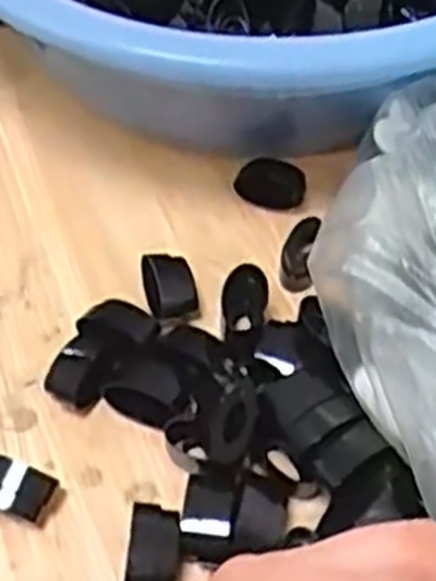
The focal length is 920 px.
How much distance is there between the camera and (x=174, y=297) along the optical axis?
1.336 ft

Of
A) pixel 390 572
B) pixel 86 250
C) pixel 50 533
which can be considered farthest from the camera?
pixel 86 250

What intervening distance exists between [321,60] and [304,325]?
113mm

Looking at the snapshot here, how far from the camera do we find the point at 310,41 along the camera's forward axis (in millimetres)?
369

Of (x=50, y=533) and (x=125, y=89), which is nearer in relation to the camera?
(x=50, y=533)

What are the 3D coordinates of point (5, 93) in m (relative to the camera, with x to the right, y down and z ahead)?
(-0.120, -0.111, 0.507)

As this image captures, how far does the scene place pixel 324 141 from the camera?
45.4cm

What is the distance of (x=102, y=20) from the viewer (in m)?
0.36

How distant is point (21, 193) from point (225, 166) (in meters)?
0.10

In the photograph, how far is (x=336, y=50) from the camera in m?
0.38

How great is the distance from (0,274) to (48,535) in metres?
0.13

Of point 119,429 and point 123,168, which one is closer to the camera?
point 119,429

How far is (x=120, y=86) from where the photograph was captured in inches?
16.07

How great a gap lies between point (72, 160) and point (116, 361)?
140mm

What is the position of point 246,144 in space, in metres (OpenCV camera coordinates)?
(0.014, -0.074, 0.459)

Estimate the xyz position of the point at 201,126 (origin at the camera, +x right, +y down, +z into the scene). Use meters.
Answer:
(-0.008, -0.080, 0.443)

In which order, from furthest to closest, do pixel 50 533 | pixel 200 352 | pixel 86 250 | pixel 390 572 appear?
pixel 86 250 > pixel 200 352 > pixel 50 533 > pixel 390 572

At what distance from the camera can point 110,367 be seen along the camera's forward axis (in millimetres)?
380

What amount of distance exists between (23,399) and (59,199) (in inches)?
4.54

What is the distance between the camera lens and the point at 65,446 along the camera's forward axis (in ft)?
1.24

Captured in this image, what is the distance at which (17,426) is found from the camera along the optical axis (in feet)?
1.25

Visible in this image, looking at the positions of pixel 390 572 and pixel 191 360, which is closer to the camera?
pixel 390 572

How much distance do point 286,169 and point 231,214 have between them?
0.123ft
